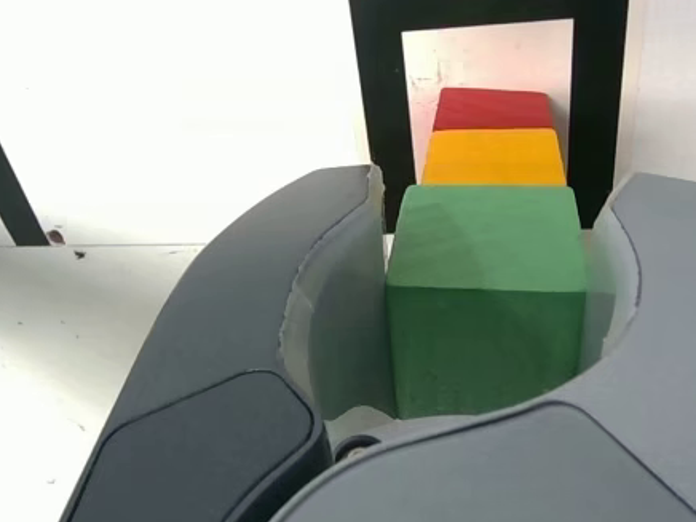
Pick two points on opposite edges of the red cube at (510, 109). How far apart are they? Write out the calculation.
Physical size: about 4.1 cm
Endpoints: (436, 109), (551, 109)
Apparent size = 551 - 436 = 115 px
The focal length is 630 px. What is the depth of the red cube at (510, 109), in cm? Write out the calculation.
Depth = focal length * physical size / apparent size = 630 * 4.1 / 115 = 22.5 cm
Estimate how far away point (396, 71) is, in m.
0.237
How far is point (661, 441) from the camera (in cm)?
5.7
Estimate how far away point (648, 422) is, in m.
0.059
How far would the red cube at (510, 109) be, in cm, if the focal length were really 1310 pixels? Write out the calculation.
Depth = focal length * physical size / apparent size = 1310 * 4.1 / 115 = 46.7 cm
